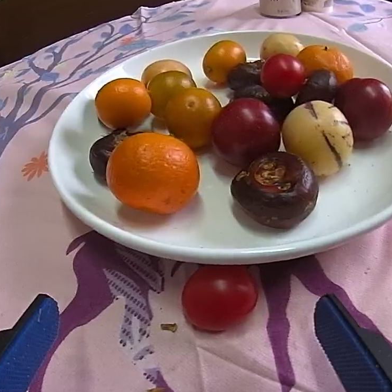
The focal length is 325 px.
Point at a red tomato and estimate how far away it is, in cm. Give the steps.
Location: (220, 298)
Opposite edges: (181, 299), (258, 299)
Size in pixels = 258 - 181 = 77 px
True size ≈ 3.1 cm
Depth = focal length * true size / size in pixels = 325 * 3.1 / 77 = 13.1 cm
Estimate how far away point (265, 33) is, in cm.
27.3
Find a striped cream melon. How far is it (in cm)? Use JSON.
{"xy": [318, 137], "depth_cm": 14.9}
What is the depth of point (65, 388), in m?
0.125
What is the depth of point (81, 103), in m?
0.233
